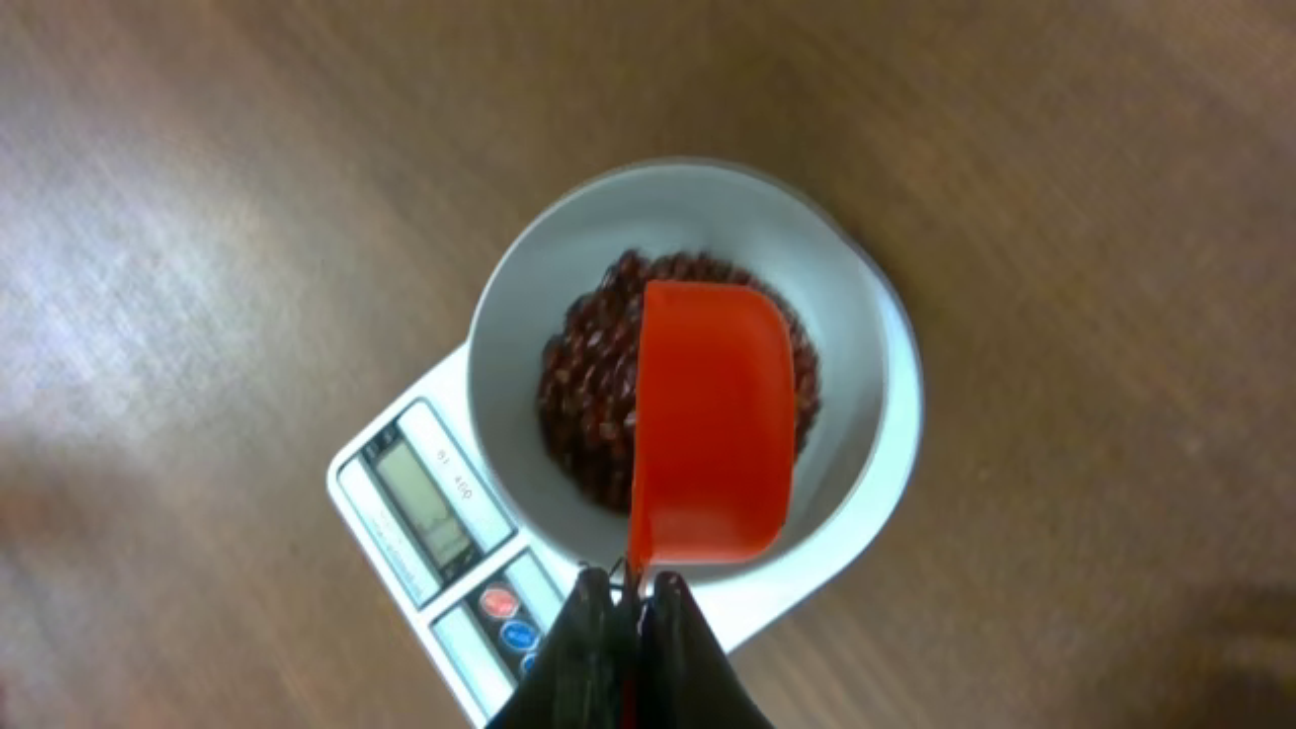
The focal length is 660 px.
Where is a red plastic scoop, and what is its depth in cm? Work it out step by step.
Location: (717, 397)
Edges: (637, 427), (793, 435)
Apparent span = sqrt((793 - 637)**2 + (435 - 427)**2) = 156 px
Real span ~ 2.3 cm
Depth = focal length * real span / apparent span = 660 * 2.3 / 156 = 9.7 cm
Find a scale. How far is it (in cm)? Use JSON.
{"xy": [478, 580], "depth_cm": 25.4}
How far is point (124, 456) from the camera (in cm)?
30.8
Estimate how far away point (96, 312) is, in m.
0.320
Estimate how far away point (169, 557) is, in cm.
29.8
